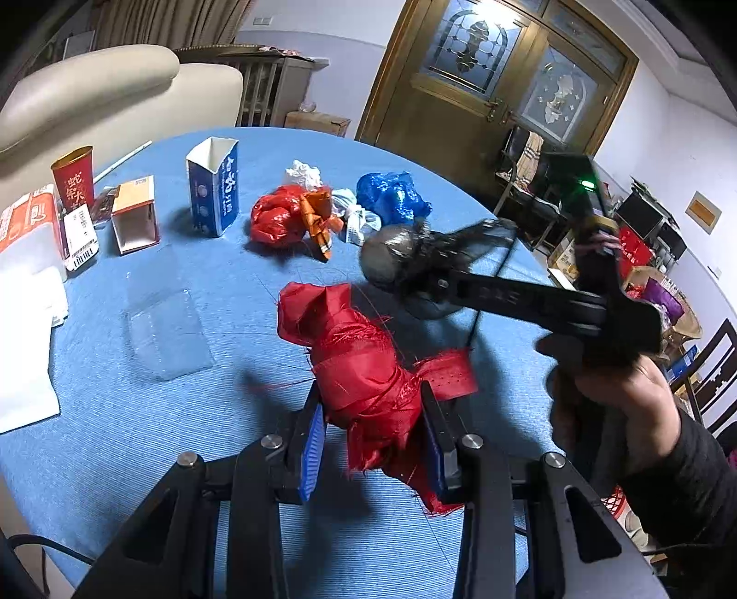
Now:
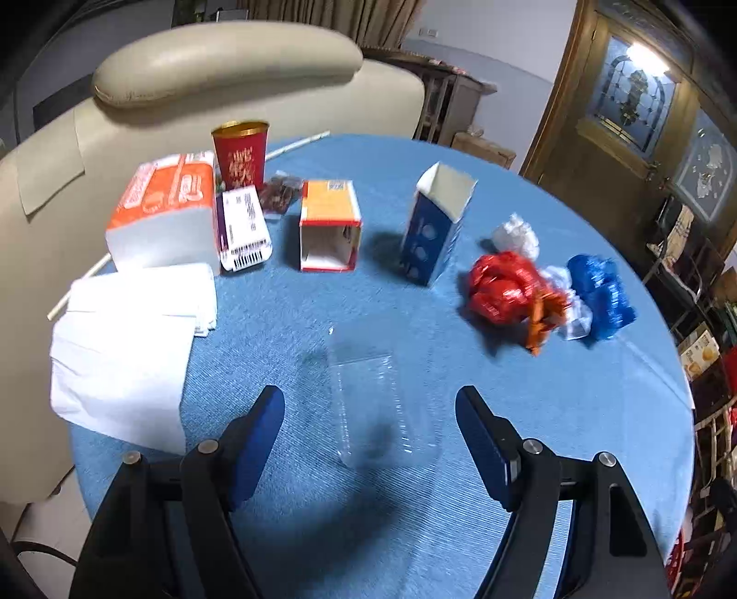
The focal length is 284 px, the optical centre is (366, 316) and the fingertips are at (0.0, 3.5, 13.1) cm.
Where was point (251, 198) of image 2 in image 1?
[83, 213]
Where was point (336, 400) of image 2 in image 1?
[149, 334]
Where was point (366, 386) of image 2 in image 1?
[171, 317]
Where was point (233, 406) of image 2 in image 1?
[85, 364]
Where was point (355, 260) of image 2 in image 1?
[159, 233]
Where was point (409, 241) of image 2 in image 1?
[193, 204]
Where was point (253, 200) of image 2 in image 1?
[85, 214]
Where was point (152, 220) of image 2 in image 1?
[15, 244]
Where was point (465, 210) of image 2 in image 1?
[224, 163]
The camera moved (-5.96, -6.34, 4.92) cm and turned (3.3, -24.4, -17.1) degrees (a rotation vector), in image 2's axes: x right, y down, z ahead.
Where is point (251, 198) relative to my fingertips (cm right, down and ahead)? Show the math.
In image 1: (83, 213)
Lens distortion: too large to triangulate
Depth by eye ≈ 26.0 cm
Right of the camera ≈ -12.0 cm
Down from the camera ≈ -12.2 cm
From the fingertips = (right, down, depth) − fingertips = (-12.0, -12.2, 26.0) − (0.0, 3.5, 13.1) = (-12.0, -15.7, 12.9) cm
Would closing now pinch that exact spot? no
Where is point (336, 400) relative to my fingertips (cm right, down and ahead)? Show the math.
In image 1: (149, 334)
Lens distortion: too large to triangulate
Depth by eye ≈ 16.9 cm
Right of the camera ≈ -1.8 cm
Down from the camera ≈ 5.2 cm
From the fingertips = (right, down, depth) − fingertips = (-1.8, 5.2, 16.9) − (0.0, 3.5, 13.1) = (-1.8, 1.7, 3.8) cm
Would closing now pinch that exact spot? no
